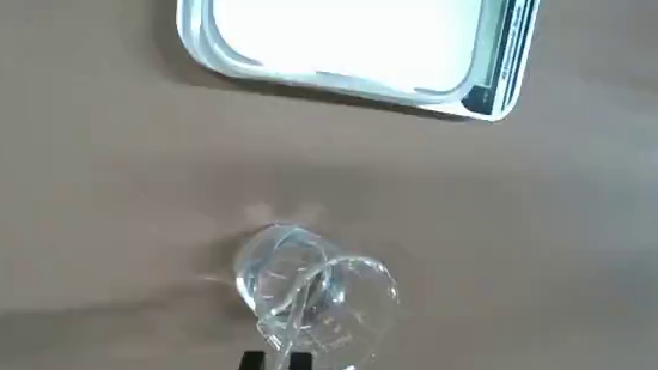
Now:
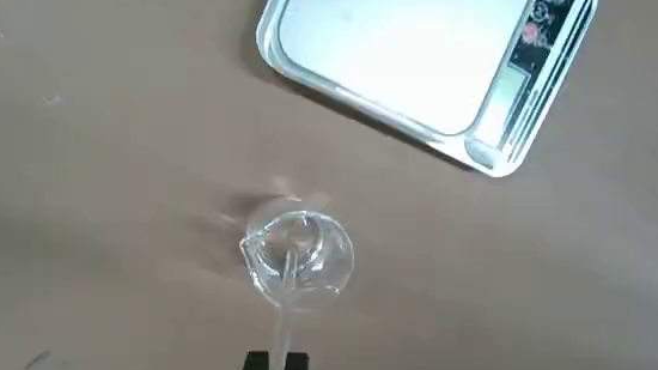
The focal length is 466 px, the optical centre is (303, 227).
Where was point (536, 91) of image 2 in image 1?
[519, 7]
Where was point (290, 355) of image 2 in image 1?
on the gripper
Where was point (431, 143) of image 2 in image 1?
[425, 105]
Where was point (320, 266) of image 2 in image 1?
[339, 298]
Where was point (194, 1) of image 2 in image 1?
[63, 1]
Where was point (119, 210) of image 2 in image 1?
[61, 321]
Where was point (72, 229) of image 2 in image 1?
out of view
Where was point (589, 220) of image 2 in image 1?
[581, 134]
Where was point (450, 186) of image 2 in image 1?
[445, 145]
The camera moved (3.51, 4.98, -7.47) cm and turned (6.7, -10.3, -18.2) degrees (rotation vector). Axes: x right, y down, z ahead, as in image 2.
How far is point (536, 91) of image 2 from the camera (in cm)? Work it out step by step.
Same point in image 1: (519, 7)
Lens distortion: small
Without the rotation = (519, 7) rotated by (-6.7, 10.3, 18.2) degrees = (675, 145)
Disparity in x = 675 - 536 = 139 px
Pixels from centre = 675 - 303 = 372 px
Depth = (focal length · move right - pixels from centre · move ahead) / disparity = (466 · 3.51 - 372 · (-7.47)) / 139 = (1635.66 - (-2778.84)) / 139 = 4414.5 / 139 = 31.8 cm
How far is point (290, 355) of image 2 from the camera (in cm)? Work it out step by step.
Same point in image 1: it moves with the camera, so can't triangulate
Depth by eye ≈ 14.6 cm
